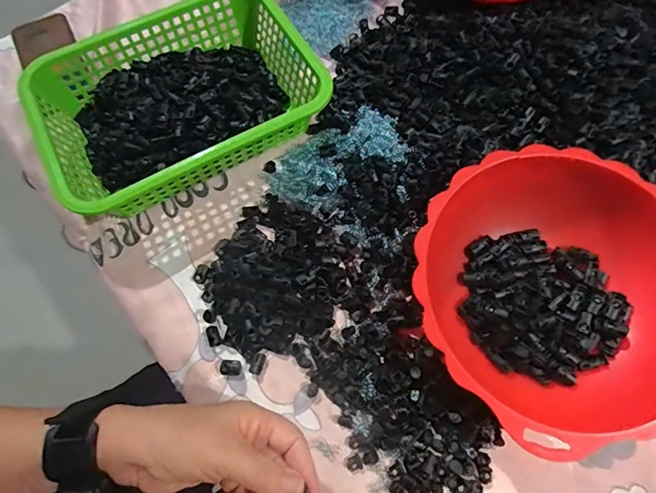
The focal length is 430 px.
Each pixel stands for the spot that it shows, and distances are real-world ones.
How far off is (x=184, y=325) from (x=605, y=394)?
38.5cm

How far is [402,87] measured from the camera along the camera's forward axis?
0.517m

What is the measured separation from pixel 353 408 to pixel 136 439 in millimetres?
191

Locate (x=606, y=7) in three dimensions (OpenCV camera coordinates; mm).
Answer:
(342, -294, 528)

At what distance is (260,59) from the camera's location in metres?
0.541

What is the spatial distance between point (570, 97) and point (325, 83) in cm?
27.9

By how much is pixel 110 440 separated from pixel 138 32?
41.4 cm

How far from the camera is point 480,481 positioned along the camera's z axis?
0.387 meters

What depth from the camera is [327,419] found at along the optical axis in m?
0.408

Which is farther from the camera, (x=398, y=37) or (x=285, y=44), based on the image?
(x=398, y=37)

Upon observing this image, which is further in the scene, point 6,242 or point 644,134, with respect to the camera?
point 6,242

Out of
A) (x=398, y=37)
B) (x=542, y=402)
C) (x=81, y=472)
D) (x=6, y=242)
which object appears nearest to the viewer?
(x=81, y=472)

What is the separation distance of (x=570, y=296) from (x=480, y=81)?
25.7cm

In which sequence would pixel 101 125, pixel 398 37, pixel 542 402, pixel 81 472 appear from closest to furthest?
pixel 81 472, pixel 542 402, pixel 101 125, pixel 398 37

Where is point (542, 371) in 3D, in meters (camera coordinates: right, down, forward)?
(0.191, 0.110, 0.396)

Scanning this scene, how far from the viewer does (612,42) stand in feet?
1.628

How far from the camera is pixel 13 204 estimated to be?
1.163m

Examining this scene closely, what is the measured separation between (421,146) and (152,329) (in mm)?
342

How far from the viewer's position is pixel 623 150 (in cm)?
47.3

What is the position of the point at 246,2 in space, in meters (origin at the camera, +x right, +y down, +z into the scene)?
(-0.099, -0.295, 0.506)

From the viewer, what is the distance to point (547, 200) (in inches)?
16.91

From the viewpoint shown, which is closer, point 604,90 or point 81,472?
point 81,472

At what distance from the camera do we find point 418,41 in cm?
53.8
